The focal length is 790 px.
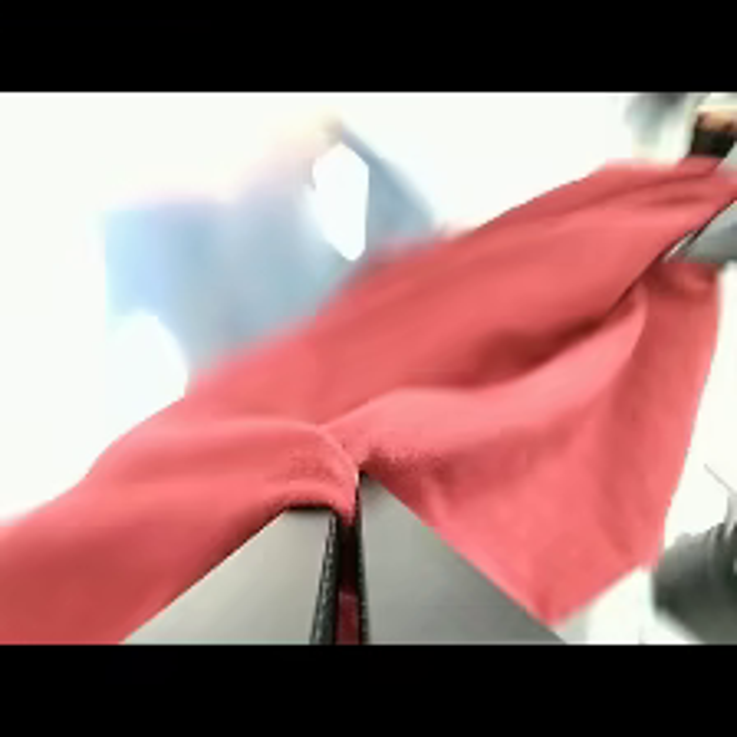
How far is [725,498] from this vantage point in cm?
81.6

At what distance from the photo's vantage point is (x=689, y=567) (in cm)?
69.7

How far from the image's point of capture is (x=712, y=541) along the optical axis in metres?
0.71

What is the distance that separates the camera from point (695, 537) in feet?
2.42

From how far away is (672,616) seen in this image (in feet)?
2.29

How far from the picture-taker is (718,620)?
2.173ft

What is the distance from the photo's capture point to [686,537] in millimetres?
750
